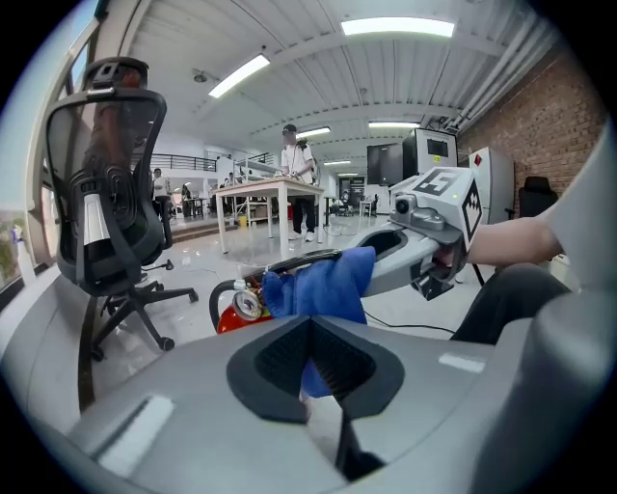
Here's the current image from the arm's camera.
point [243, 241] depth estimate - 2.18 m
point [379, 166] depth (from camera) - 1.41 m
point [348, 310] camera distance - 0.11 m
3D distance between point [379, 166] and point [348, 310] - 1.78 m
real distance point [385, 137] to point [301, 332] - 5.56 m
